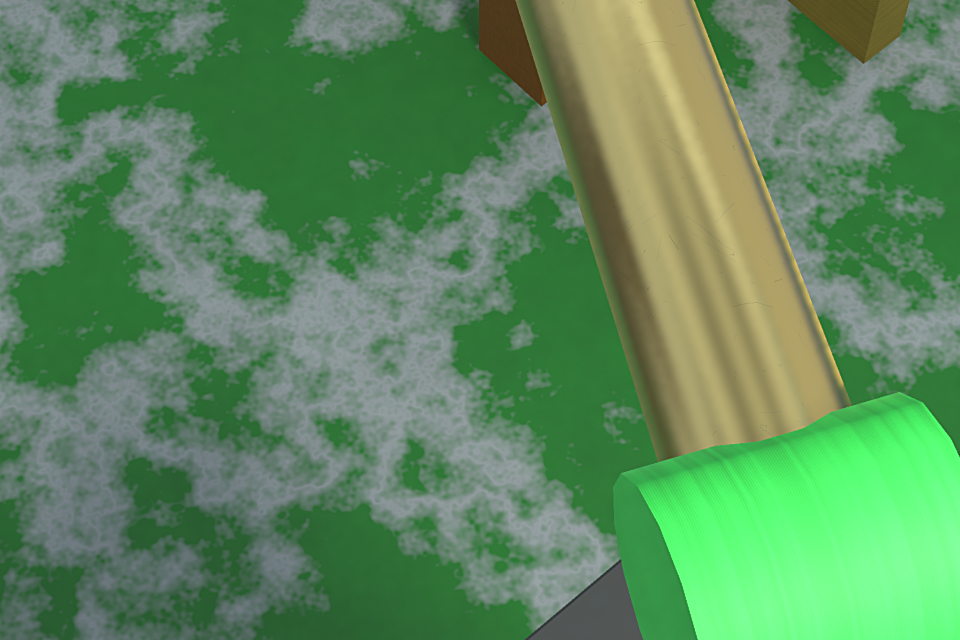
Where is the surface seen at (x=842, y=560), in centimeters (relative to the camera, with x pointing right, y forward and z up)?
(8.7, 53.7, -5.8)

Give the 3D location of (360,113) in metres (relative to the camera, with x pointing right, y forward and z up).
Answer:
(-0.124, 2.329, 0.214)

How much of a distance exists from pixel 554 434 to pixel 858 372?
0.996 feet

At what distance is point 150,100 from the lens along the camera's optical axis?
2.336m

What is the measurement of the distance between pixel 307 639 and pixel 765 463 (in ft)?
5.013

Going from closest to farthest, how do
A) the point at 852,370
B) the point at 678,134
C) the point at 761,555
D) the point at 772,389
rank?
the point at 761,555, the point at 772,389, the point at 678,134, the point at 852,370

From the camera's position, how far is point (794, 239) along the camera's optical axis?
2253 millimetres

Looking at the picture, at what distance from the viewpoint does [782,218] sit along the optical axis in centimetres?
226.6

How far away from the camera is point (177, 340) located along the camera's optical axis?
2195 millimetres

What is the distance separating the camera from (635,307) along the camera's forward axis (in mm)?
613

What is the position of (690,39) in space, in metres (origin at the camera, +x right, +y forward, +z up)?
(0.063, 0.671, 0.084)

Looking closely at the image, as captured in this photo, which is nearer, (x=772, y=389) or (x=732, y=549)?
(x=732, y=549)

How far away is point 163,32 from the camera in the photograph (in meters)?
2.380

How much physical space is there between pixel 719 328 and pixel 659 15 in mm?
126

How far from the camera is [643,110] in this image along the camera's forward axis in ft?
2.116

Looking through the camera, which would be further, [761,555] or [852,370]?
[852,370]

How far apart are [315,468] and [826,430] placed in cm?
159.0

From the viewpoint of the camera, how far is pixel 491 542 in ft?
6.853

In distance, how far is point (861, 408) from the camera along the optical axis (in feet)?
1.873

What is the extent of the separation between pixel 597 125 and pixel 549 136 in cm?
166.8

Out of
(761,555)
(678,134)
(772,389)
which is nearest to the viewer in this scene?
(761,555)

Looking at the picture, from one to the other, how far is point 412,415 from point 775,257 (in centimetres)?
155.3
